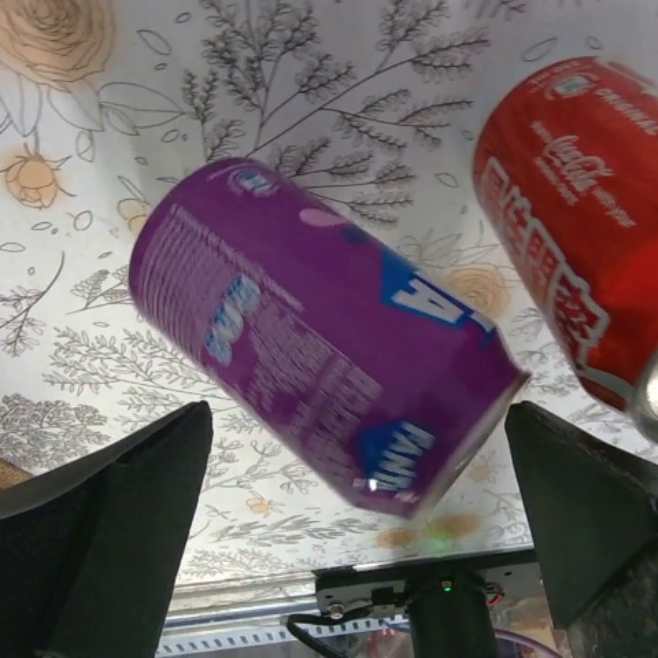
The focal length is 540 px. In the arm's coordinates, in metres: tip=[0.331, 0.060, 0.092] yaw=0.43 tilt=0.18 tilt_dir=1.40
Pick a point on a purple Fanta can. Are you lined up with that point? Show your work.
Purple Fanta can: at (381, 380)
Where the gripper would land: (338, 240)
Offset right in the picture ~ 0.003 m
Offset up in the picture ~ 0.033 m, after correcting for the viewing angle (in raw pixels, the point is below the landing spot)
Picture right, in the arm's axes = (cos(yaw), sin(yaw)) = (cos(0.43), sin(0.43)) = (0.909, 0.417)
Picture up, in the arm's axes = (-sin(yaw), cos(yaw)) = (-0.417, 0.909)
Move = offset right * picture right + offset up * picture up = 0.003 * (0.909, 0.417) + 0.033 * (-0.417, 0.909) = (-0.011, 0.031) m
New position = tip + move = (0.331, 0.060) + (-0.011, 0.031) = (0.320, 0.091) m
Distance to move = sqrt((-0.011)**2 + 0.031**2) = 0.033 m
Lined up (within 0.02 m)? 0.033 >= 0.02, so no
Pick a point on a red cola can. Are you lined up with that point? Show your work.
Red cola can: at (644, 222)
Where the gripper would land: (338, 240)
Offset right in the picture ~ 0.059 m
Offset up in the picture ~ 0.057 m
Picture right, in the arm's axes = (cos(yaw), sin(yaw)) = (cos(0.43), sin(0.43)) = (0.909, 0.417)
Picture up, in the arm's axes = (-sin(yaw), cos(yaw)) = (-0.417, 0.909)
Move = offset right * picture right + offset up * picture up = 0.059 * (0.909, 0.417) + 0.057 * (-0.417, 0.909) = (0.030, 0.076) m
New position = tip + move = (0.331, 0.060) + (0.030, 0.076) = (0.361, 0.136) m
Distance to move = sqrt(0.030**2 + 0.076**2) = 0.082 m
Lined up (within 0.02 m)? 0.082 >= 0.02, so no
